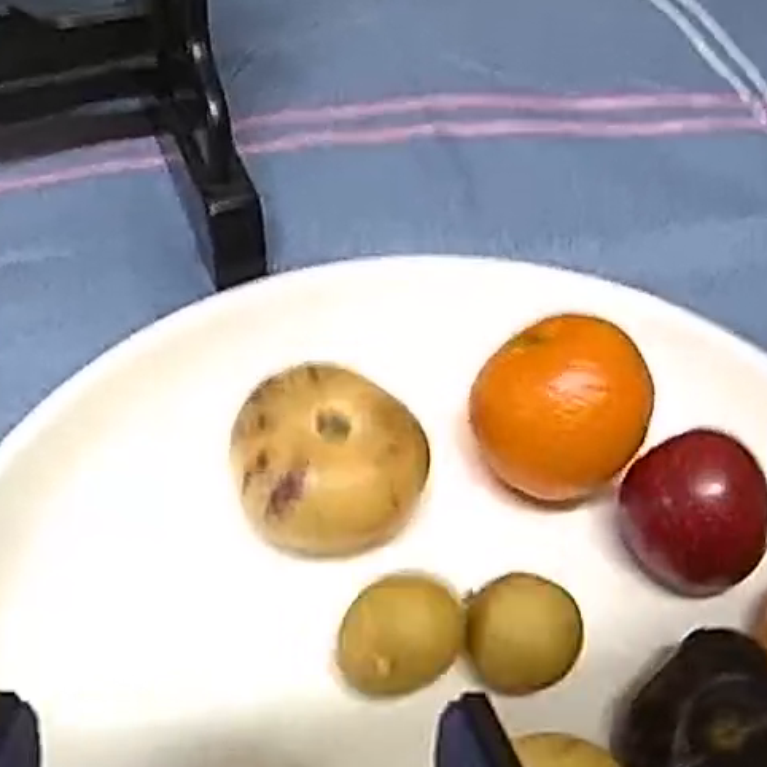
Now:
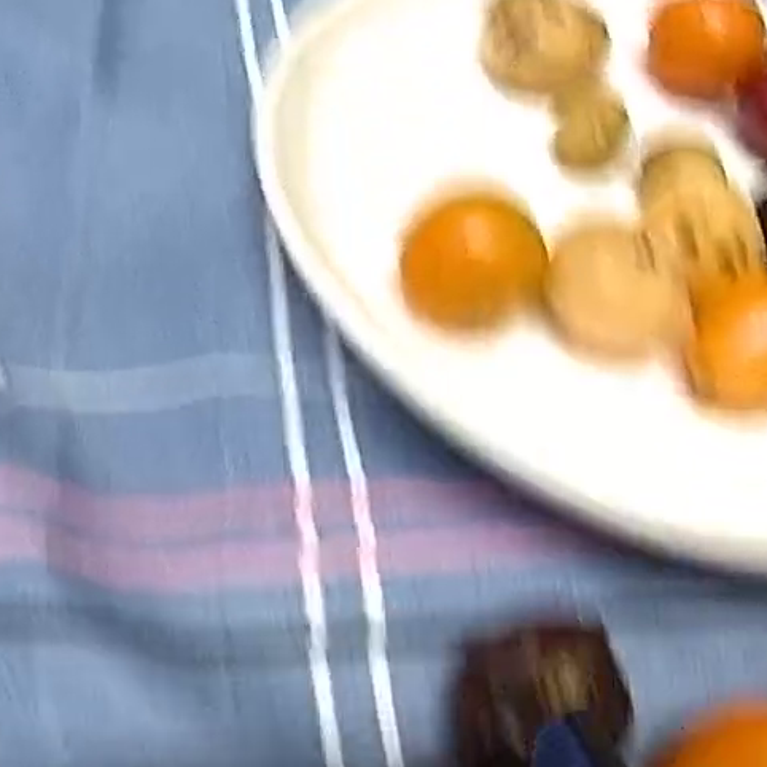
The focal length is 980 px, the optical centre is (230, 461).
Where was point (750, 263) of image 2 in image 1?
out of view
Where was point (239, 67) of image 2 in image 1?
out of view
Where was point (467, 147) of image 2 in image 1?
[208, 672]
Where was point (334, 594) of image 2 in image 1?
out of view
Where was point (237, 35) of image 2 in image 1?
out of view
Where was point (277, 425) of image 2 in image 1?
out of view
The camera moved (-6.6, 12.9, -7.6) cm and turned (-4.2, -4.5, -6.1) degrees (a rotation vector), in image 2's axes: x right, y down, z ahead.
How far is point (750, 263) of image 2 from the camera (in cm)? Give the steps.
Same point in image 1: out of view, so can't triangulate
Estimated depth ≈ 23.2 cm
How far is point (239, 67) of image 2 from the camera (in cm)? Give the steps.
Same point in image 1: out of view, so can't triangulate
Estimated depth ≈ 32.4 cm
